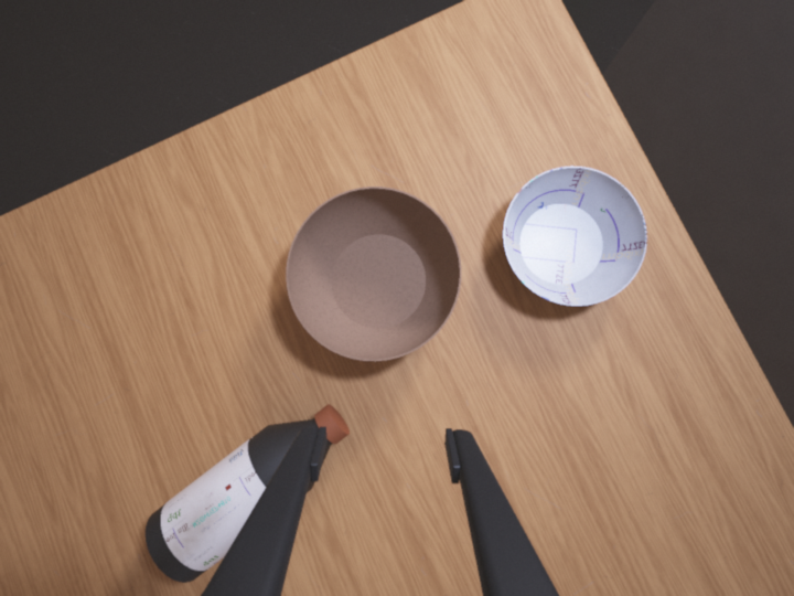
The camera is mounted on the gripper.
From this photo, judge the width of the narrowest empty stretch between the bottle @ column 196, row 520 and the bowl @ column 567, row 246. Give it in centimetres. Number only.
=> 18.7
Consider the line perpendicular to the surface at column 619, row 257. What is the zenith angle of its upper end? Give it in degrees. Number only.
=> 55
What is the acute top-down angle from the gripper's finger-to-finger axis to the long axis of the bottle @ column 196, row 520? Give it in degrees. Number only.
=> 38
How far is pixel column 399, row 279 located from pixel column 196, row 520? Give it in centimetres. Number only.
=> 24.8
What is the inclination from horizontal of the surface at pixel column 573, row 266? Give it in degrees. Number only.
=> 0
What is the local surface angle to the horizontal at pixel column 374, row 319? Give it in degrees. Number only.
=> 0
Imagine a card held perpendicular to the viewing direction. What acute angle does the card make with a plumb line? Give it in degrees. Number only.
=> 84
